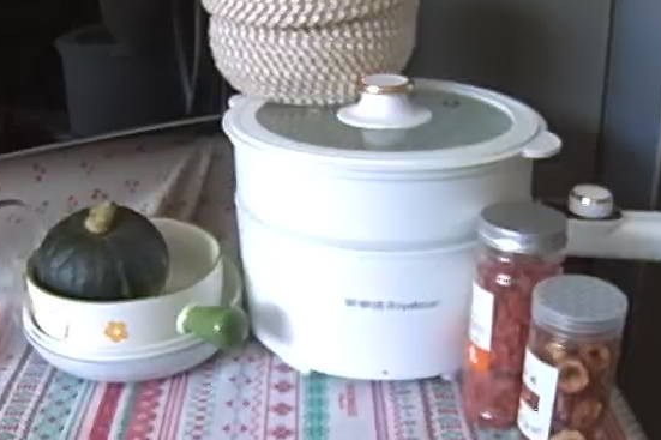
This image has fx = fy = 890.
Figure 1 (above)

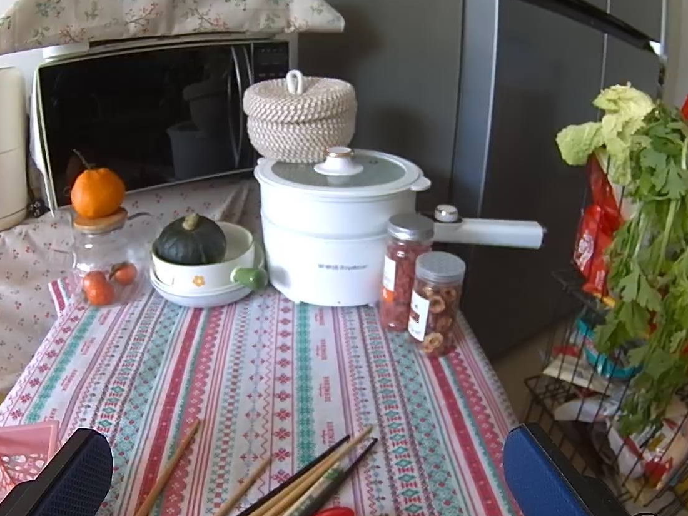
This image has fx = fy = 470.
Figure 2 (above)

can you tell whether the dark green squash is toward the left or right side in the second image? Left.
